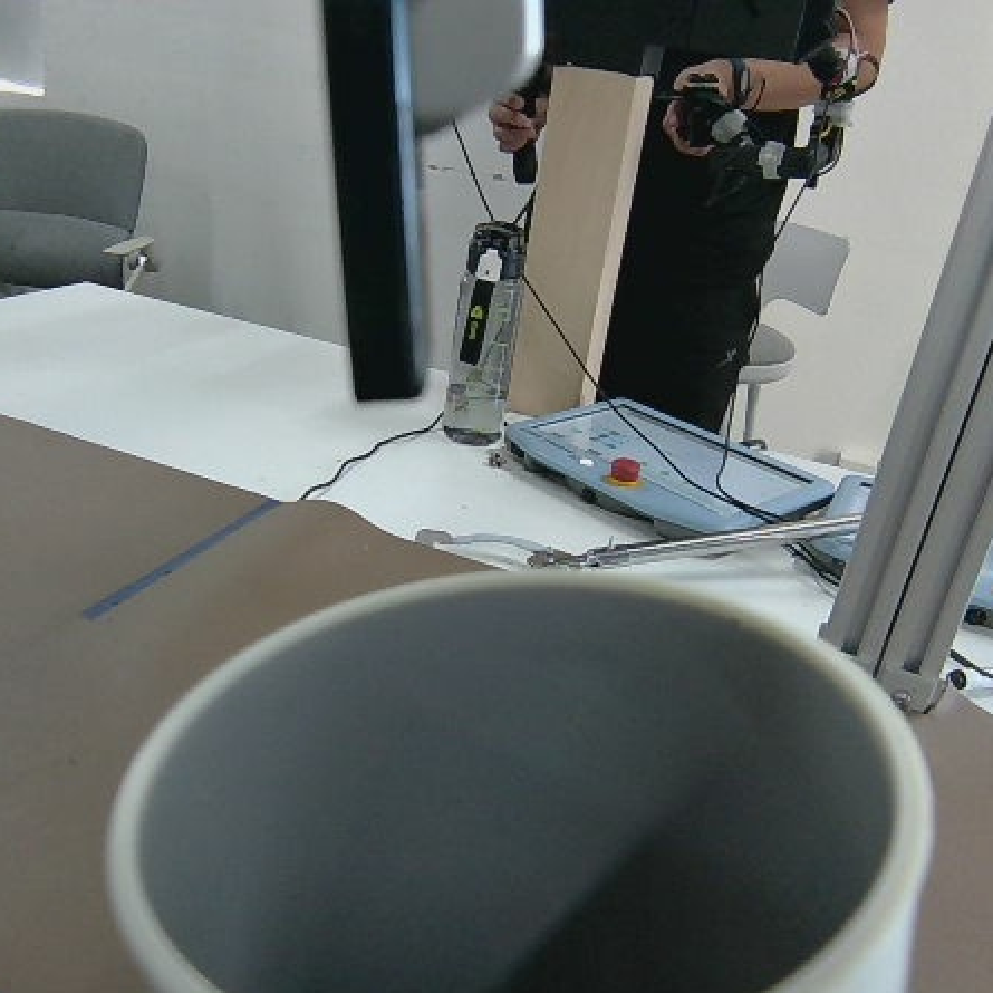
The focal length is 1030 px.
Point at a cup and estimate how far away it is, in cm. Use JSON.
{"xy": [492, 820], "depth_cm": 15.7}
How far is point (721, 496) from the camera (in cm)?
101.7
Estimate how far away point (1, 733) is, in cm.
47.0
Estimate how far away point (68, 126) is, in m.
2.538
